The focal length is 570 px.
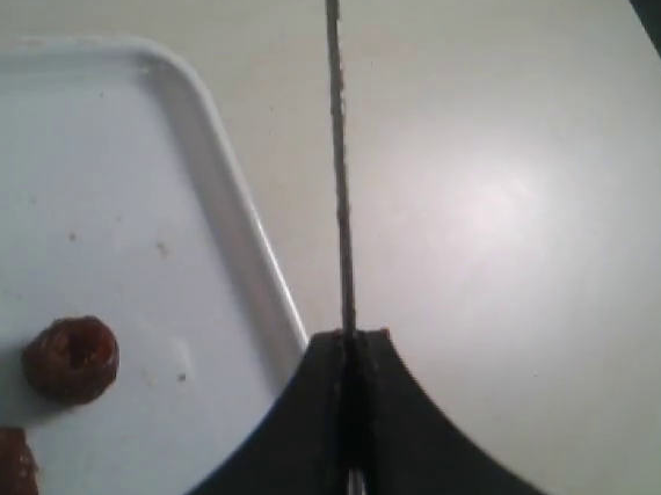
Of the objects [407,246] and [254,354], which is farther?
[407,246]

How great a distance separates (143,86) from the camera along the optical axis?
0.814ft

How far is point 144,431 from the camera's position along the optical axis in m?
0.207

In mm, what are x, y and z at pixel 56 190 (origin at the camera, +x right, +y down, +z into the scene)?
(-101, -21, 213)

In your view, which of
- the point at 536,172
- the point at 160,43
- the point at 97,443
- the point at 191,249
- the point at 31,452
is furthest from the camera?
the point at 536,172

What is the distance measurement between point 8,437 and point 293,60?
0.225 m

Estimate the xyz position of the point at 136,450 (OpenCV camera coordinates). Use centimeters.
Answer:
(-6.7, 7.0, 20.3)

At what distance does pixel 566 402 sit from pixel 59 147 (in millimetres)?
316

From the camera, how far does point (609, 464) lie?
36.6cm

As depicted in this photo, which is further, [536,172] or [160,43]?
[536,172]

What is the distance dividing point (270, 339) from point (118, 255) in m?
0.071

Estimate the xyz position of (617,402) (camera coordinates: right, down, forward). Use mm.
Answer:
(195, 105, 393)

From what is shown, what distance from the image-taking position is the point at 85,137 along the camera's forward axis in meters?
0.226

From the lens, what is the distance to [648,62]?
0.666 m

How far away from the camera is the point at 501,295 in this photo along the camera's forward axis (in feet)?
1.170

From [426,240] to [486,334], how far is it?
2.58 inches

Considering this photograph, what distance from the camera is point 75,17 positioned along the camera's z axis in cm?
24.2

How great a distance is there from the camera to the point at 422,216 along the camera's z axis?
0.337 metres

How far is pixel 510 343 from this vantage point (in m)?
0.347

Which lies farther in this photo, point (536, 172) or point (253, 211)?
point (536, 172)

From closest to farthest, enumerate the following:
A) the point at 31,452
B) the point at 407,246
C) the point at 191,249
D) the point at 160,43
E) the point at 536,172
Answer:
the point at 31,452 < the point at 191,249 < the point at 160,43 < the point at 407,246 < the point at 536,172

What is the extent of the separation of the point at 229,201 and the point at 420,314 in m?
0.123

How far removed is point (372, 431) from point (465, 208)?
0.299 metres
